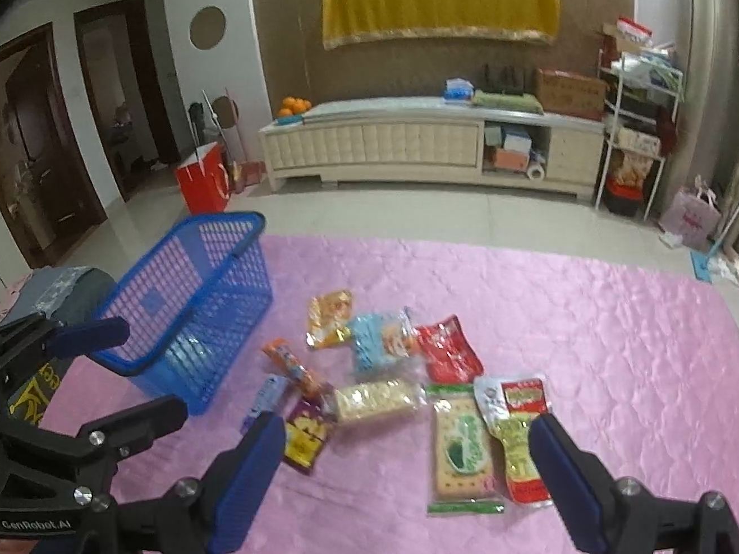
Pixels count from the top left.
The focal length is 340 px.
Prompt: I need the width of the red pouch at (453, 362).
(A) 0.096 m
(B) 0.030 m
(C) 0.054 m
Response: (C)

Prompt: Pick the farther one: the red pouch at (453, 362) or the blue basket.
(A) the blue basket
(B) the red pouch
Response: (B)

